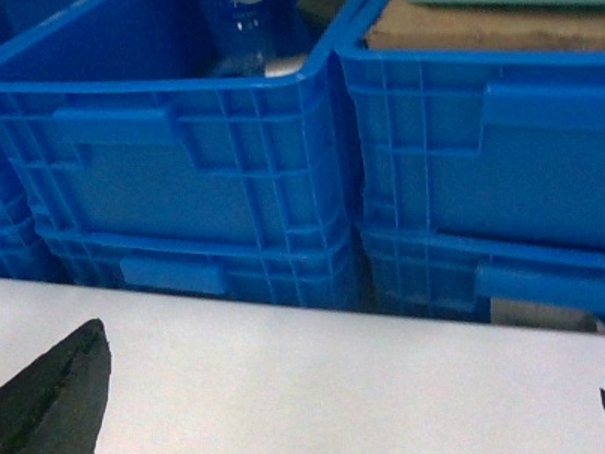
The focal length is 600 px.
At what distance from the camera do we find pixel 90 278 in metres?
0.607

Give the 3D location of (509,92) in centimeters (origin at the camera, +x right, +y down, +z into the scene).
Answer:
(13.2, -8.5, 37.7)

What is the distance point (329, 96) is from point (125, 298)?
11.03 inches

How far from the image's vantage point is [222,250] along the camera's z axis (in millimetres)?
513

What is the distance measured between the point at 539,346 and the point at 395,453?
0.138m

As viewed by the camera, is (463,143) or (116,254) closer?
(463,143)

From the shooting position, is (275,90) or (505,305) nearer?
(275,90)

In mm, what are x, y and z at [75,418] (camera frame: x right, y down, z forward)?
(-32, 27, 86)

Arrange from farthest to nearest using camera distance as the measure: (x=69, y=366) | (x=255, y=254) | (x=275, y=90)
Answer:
(x=255, y=254)
(x=275, y=90)
(x=69, y=366)

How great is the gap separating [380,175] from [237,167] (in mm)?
111

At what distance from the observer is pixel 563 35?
388mm

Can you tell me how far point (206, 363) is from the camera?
19.25 inches

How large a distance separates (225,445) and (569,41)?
14.23 inches

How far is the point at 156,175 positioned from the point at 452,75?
0.243 metres

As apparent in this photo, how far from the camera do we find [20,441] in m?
0.072

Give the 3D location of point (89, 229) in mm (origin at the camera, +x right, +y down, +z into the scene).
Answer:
(-199, 2, 561)

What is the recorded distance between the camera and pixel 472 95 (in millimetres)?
397

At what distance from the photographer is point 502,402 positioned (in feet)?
1.374

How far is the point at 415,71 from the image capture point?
40.1cm

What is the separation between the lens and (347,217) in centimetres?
50.2

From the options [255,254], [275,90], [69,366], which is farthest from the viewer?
[255,254]

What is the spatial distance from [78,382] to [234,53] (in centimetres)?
71.7

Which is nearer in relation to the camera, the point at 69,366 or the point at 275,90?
the point at 69,366
